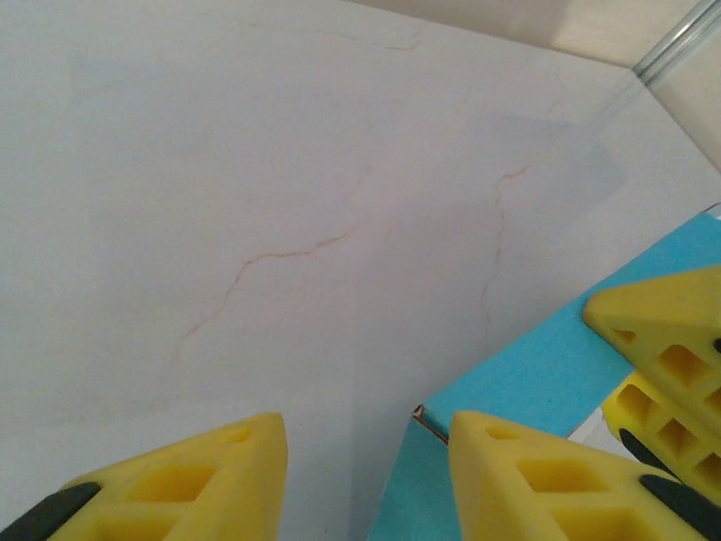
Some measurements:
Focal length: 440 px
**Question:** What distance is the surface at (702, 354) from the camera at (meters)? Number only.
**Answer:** 0.109

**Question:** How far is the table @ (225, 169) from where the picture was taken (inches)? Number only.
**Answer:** 10.6

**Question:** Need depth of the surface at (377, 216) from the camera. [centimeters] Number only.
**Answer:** 30.0

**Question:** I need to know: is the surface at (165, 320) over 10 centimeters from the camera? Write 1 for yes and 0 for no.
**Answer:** 1

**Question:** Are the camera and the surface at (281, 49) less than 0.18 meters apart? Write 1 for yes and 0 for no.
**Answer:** 0

